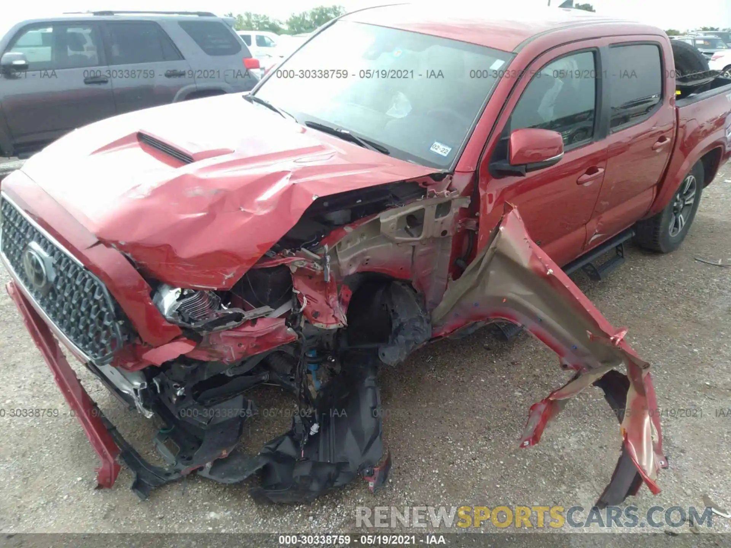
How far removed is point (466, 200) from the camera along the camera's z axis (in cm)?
258

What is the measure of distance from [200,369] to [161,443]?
0.48m

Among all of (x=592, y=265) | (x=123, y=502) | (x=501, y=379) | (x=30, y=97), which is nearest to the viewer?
(x=123, y=502)

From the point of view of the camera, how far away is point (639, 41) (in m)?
3.63

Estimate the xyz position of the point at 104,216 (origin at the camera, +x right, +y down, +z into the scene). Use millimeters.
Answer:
(-954, -211, 1916)

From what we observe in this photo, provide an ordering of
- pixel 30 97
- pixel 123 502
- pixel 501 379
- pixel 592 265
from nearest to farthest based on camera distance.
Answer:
pixel 123 502 < pixel 501 379 < pixel 592 265 < pixel 30 97

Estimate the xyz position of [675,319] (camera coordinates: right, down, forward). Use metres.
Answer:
(2.37, 0.34, 4.00)

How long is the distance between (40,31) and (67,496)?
564cm

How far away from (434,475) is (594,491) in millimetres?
796

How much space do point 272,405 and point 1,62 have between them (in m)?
5.23

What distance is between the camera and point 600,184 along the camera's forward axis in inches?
133

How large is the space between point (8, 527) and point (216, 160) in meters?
1.81

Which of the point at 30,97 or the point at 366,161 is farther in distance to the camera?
the point at 30,97

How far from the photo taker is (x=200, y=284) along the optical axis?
1.88 meters

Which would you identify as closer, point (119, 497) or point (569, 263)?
point (119, 497)

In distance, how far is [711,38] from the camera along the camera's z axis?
54.6 ft

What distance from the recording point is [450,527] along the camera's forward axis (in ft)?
7.80

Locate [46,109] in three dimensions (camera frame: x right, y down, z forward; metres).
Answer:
(-3.59, -1.85, 5.89)

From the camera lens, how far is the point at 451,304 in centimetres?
262

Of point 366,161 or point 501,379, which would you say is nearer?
point 366,161

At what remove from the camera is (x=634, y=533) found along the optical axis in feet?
7.97

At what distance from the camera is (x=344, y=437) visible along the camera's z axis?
8.21 ft

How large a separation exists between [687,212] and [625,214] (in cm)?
166
